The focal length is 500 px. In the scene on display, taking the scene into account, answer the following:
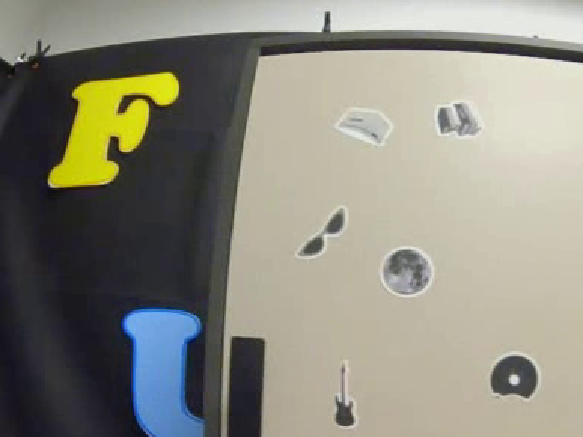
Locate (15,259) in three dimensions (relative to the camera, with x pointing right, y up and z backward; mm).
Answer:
(-641, -72, -993)

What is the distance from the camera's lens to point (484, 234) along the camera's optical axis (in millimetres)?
398

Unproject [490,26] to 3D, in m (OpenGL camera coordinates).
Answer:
(0.495, 0.614, -1.134)

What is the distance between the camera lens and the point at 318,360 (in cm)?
40.2

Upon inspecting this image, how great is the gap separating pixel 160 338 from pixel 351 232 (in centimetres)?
58.1

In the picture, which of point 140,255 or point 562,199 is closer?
point 562,199

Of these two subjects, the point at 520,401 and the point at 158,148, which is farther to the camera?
the point at 158,148

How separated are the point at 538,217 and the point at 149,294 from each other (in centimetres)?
74.4

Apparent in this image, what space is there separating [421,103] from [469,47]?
102 millimetres

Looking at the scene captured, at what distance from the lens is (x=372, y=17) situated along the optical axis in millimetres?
1178

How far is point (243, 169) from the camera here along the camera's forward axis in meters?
0.486

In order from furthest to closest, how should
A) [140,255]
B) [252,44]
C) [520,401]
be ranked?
[140,255] → [252,44] → [520,401]

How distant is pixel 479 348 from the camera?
36.7 centimetres

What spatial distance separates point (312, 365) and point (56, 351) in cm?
75.2

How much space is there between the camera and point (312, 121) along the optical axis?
19.01 inches

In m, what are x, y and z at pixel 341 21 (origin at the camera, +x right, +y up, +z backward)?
(0.110, 0.598, -1.185)

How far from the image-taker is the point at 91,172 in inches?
40.41

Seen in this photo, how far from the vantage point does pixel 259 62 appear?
1.741ft

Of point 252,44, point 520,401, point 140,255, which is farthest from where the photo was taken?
point 140,255

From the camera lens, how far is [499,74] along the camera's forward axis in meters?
0.448

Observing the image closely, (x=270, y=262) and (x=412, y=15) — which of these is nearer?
(x=270, y=262)

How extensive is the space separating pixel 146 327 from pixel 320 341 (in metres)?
0.576

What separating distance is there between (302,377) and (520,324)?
0.649 ft
